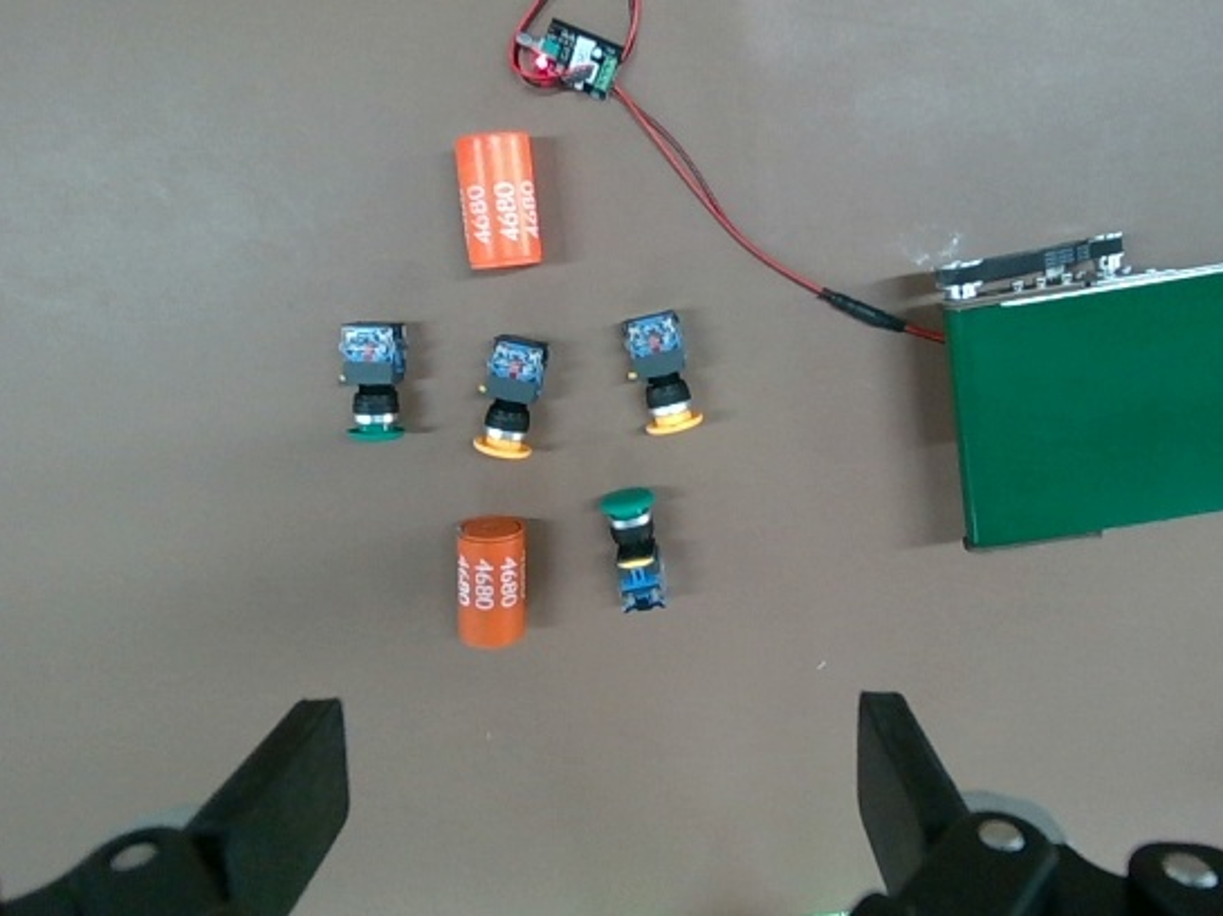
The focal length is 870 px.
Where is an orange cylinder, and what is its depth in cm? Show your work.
Location: (492, 162)
Opposite edges: (491, 134), (505, 266)
Size in the image = √((505 - 491)² + (266 - 134)²) = 133 px
True size ≈ 8.0 cm
Distance = focal length · true size / size in the image = 870 · 8.0 / 133 = 52.3 cm
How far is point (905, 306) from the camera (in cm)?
57.8
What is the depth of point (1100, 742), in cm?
63.5
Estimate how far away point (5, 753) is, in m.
0.655
